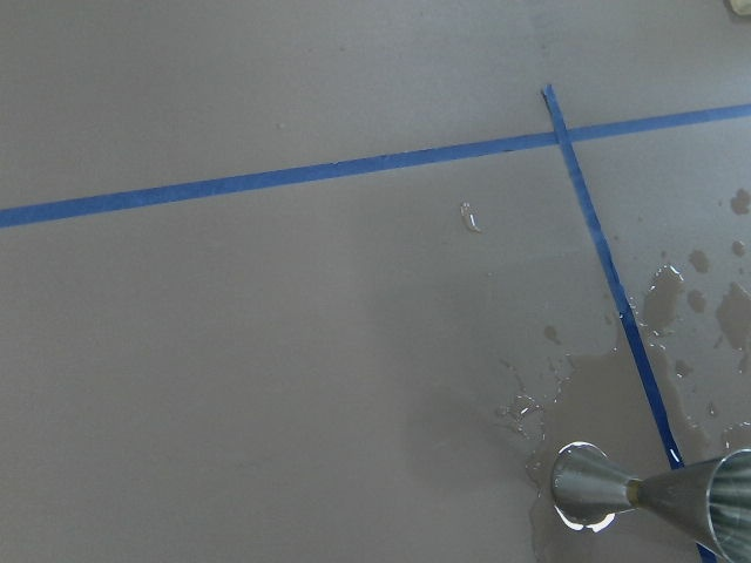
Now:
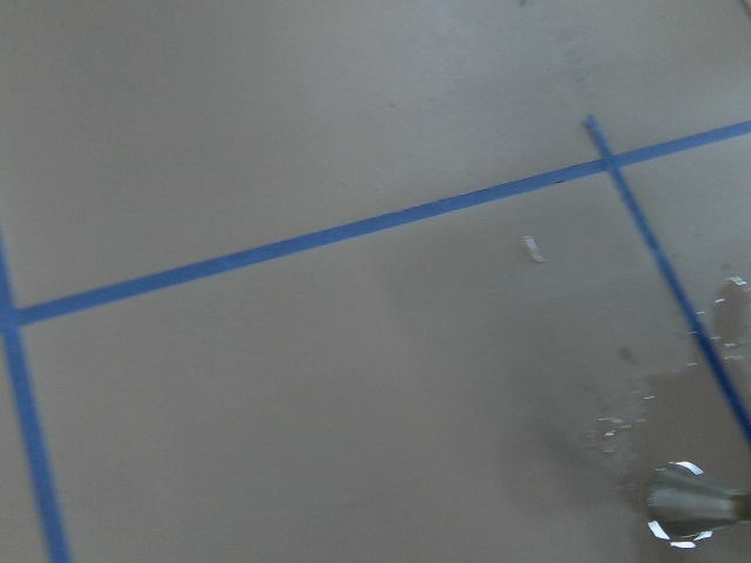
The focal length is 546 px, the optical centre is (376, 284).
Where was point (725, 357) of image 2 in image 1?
[650, 344]
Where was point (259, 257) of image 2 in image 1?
[176, 195]
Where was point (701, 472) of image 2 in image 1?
[605, 455]
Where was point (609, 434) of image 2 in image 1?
[522, 412]
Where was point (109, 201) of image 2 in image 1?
[14, 116]
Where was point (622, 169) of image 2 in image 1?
[574, 145]
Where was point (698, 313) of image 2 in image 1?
[629, 299]
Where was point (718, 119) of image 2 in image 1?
[679, 104]
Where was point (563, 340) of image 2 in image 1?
[489, 314]
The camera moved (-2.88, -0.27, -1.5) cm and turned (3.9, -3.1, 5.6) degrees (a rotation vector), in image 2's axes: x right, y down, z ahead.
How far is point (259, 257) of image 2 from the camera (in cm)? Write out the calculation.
Same point in image 1: (176, 195)
Lens distortion: small
With the camera's turn undone = (176, 195) rotated by (-3.9, 3.1, -5.6) degrees = (205, 252)
Parallax in x = 205 − 259 = -54 px
Pixels from centre = 205 − 376 = -171 px
Depth = (focal length × move right − pixels from centre × move ahead) ÷ parallax = (546 × (-2.88) − (-171) × (-1.5)) ÷ (-54) = (-1572.48 − 256.5) ÷ (-54) = -1828.98 ÷ (-54) = 33.9 cm
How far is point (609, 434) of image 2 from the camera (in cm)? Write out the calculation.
Same point in image 1: (522, 412)
Lens distortion: small
With the camera's turn undone = (522, 412) rotated by (-3.9, 3.1, -5.6) degrees = (571, 437)
Parallax in x = 571 − 609 = -38 px
Pixels from centre = 571 − 376 = 195 px
Depth = (focal length × move right − pixels from centre × move ahead) ÷ parallax = (546 × (-2.88) − 195 × (-1.5)) ÷ (-38) = (-1572.48 − (-292.5)) ÷ (-38) = -1279.98 ÷ (-38) = 33.7 cm
